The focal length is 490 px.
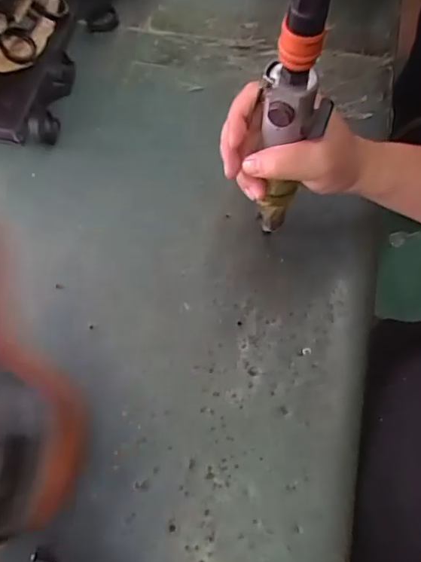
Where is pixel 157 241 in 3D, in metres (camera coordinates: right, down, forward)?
(-0.057, -0.043, 0.538)

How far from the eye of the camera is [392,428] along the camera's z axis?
0.445 m

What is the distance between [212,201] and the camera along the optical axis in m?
0.546

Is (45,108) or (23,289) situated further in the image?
(45,108)

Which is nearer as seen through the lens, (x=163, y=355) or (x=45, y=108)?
(x=163, y=355)

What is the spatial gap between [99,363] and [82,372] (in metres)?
0.018

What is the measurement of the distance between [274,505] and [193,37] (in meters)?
0.547

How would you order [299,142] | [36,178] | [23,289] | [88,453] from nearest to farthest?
[299,142] → [88,453] → [23,289] → [36,178]

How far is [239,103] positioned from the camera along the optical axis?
37.6 centimetres

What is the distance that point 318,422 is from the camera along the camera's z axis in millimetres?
466

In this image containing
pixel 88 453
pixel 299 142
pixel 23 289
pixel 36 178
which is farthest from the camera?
pixel 36 178

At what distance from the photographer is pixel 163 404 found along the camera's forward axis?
479 mm

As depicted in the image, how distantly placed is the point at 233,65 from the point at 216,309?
31.6 cm

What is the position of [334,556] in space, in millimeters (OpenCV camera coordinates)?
(105, 233, 426)

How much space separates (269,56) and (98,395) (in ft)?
1.461

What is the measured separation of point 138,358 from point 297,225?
8.57 inches

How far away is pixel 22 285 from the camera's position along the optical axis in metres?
0.515

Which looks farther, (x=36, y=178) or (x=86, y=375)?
(x=36, y=178)

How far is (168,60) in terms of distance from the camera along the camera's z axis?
2.024ft

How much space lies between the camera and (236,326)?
50.1cm

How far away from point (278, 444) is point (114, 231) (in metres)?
0.282

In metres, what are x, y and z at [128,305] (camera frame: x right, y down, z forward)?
(-0.086, 0.025, 0.521)

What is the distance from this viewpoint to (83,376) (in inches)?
19.29
